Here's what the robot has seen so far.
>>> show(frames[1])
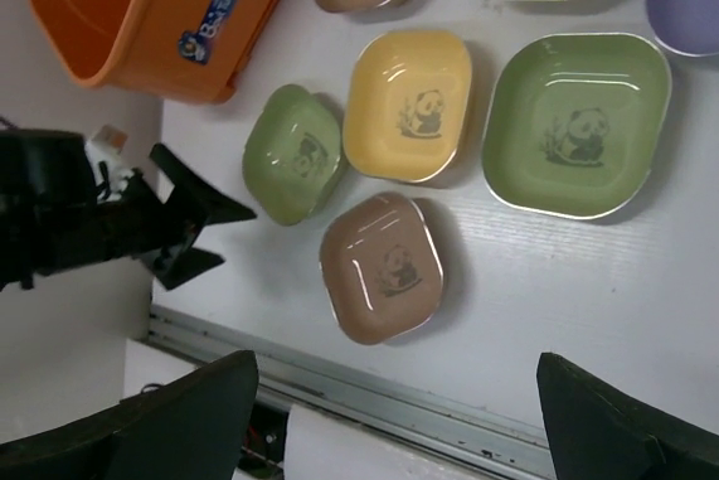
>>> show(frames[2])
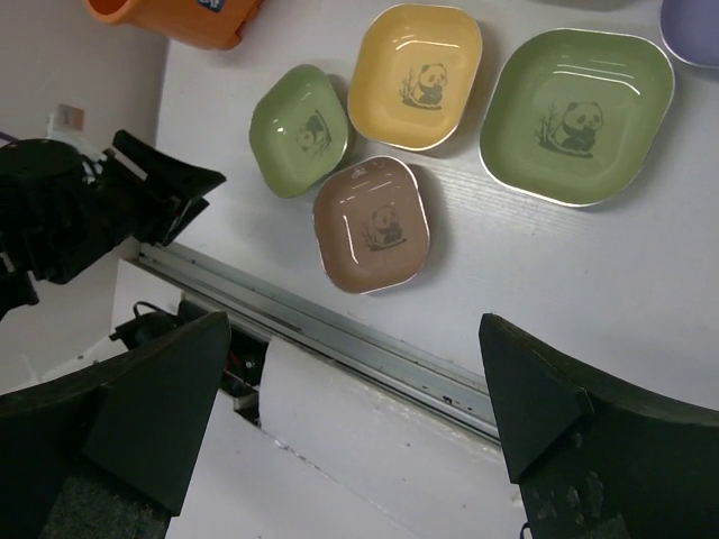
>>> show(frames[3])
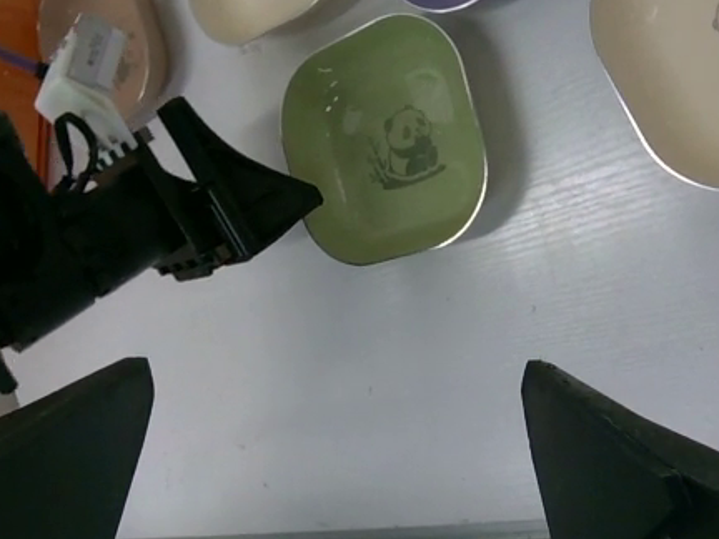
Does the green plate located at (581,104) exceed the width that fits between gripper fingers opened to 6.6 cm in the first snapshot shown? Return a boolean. True
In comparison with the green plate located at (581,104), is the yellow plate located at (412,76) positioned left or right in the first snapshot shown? Left
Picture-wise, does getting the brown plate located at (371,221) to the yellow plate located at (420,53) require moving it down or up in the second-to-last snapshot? Up
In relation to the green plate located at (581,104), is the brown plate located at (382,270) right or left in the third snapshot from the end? Left
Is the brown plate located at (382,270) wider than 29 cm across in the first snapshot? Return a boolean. False
